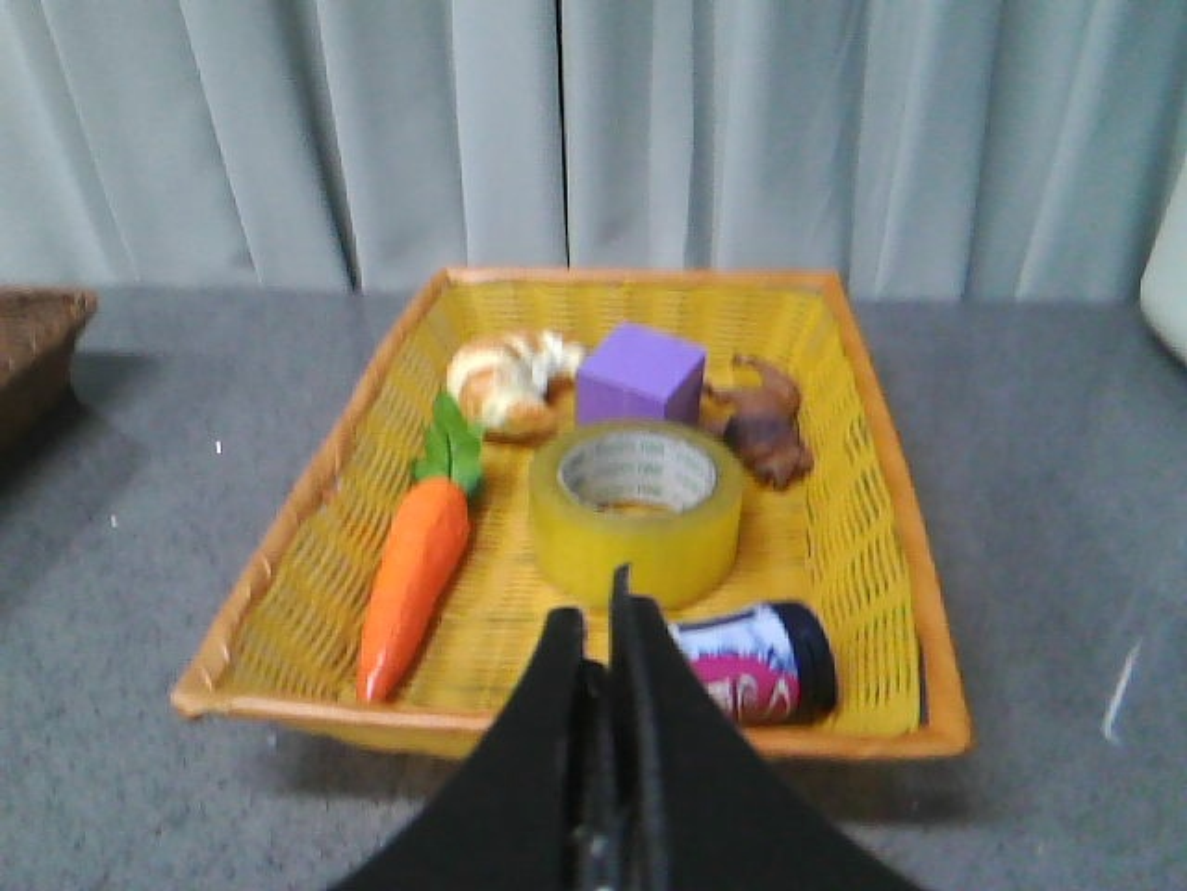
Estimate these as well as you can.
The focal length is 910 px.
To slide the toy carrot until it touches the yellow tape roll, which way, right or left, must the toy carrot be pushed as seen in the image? right
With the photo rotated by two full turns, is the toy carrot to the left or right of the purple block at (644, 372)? left
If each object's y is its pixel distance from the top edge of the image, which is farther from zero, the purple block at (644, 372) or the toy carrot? the toy carrot
